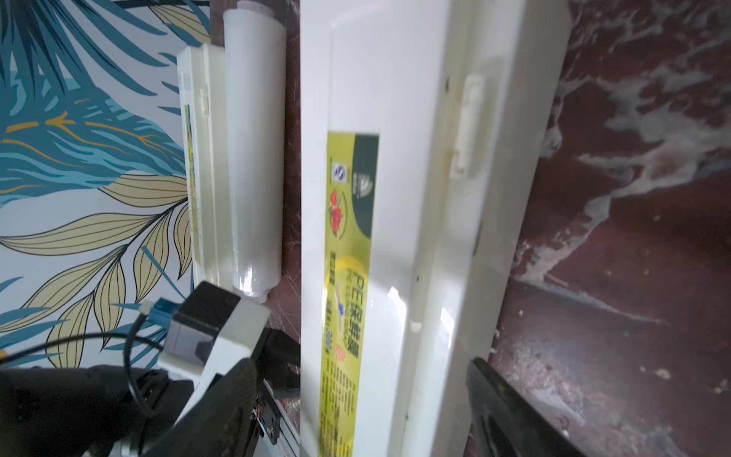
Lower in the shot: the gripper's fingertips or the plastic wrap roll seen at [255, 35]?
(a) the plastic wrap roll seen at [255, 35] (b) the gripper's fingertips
b
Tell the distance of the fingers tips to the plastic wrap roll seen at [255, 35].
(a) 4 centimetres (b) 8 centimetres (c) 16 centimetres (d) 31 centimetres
d
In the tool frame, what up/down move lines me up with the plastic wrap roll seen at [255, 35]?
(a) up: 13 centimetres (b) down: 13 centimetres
a
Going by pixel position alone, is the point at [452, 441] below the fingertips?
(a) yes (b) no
a
